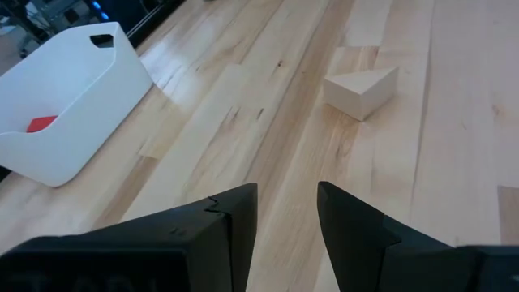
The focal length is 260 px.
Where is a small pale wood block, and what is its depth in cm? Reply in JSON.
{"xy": [359, 90], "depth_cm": 19.8}
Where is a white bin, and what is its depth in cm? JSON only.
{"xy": [62, 82], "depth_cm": 37.1}
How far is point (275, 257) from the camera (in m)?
0.171
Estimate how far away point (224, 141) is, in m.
0.253
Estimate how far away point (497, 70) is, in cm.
20.7
